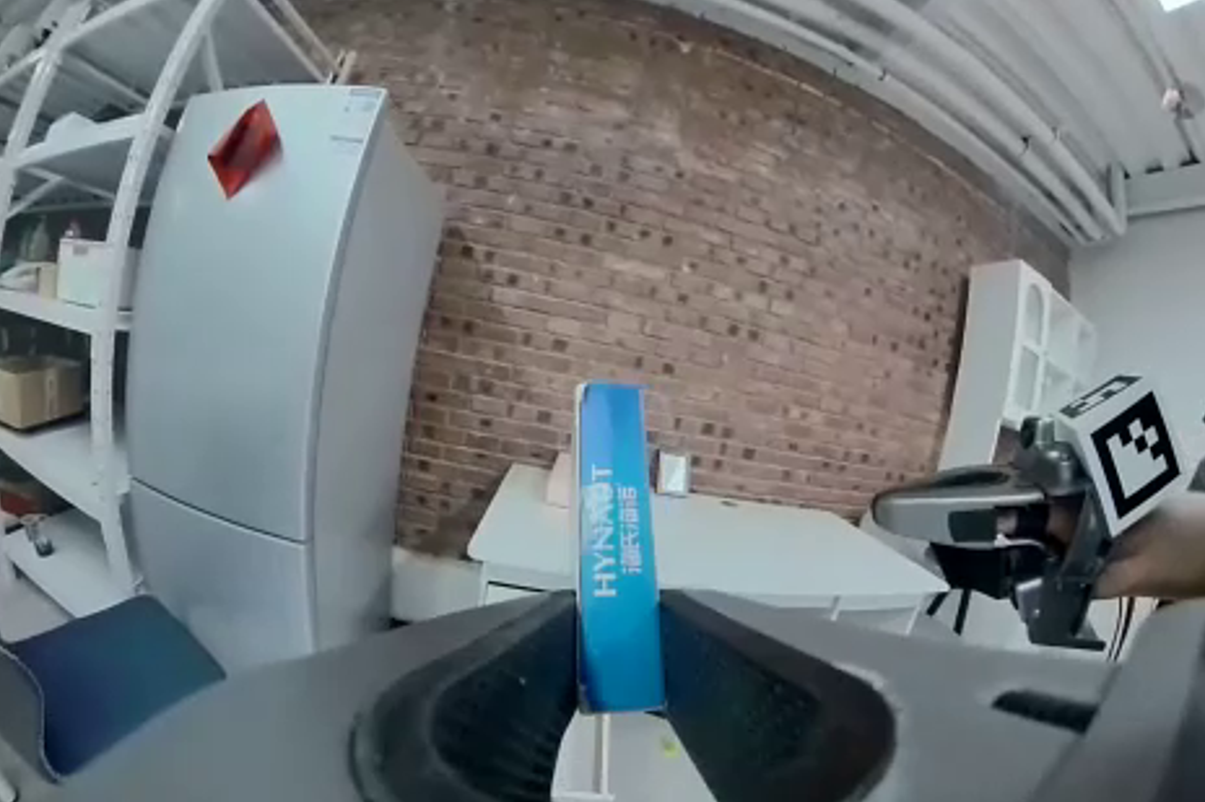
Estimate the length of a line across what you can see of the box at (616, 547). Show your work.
Physical size ≈ 2.3 cm
Edge pixels: (578, 548), (653, 547)
Size in the image = √((653 − 578)² + (548 − 547)²) = 75 px
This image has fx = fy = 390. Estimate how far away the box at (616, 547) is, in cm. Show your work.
Distance = focal length × physical size / size in the image = 390 × 2.3 / 75 = 12.0 cm
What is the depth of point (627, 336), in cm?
124.3
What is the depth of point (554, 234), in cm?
116.5
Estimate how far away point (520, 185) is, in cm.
112.8
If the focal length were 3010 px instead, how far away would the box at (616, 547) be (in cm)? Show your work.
Distance = focal length × physical size / size in the image = 3010 × 2.3 / 75 = 92.3 cm
